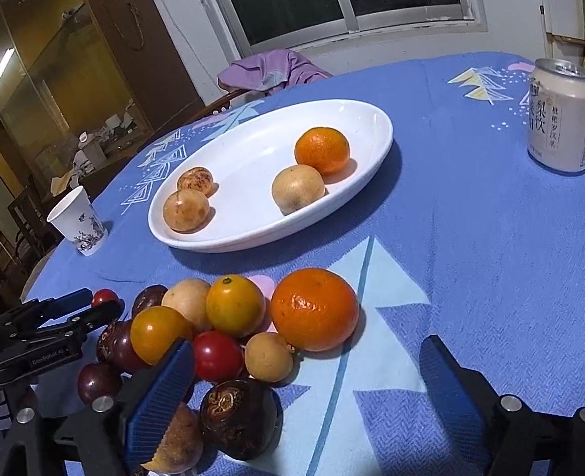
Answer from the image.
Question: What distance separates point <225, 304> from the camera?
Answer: 17.2 cm

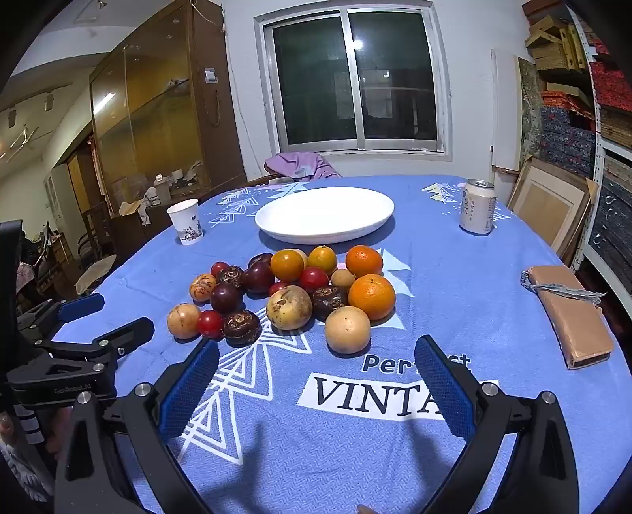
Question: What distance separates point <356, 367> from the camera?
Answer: 19.6 cm

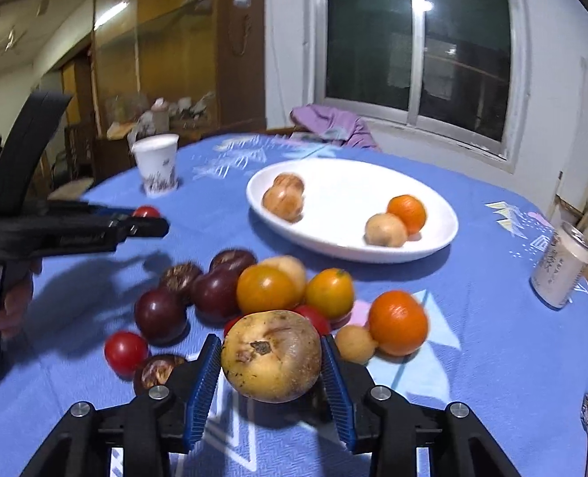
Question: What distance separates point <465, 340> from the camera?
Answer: 18.3 cm

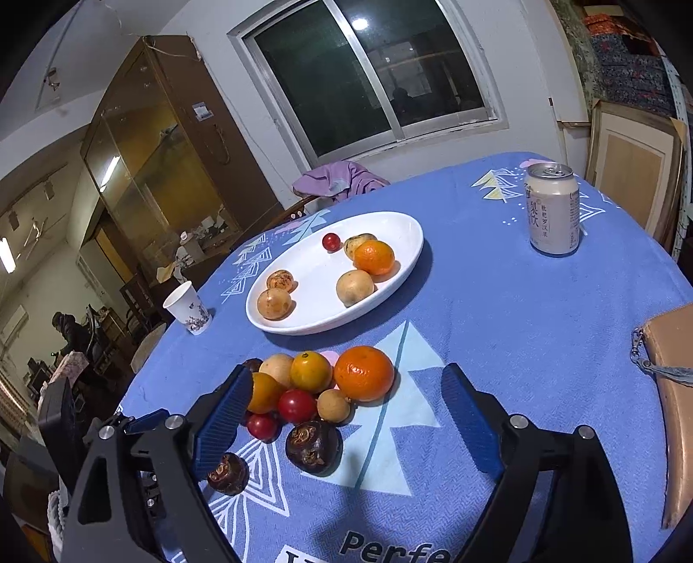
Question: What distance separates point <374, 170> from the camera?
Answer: 133.1 cm

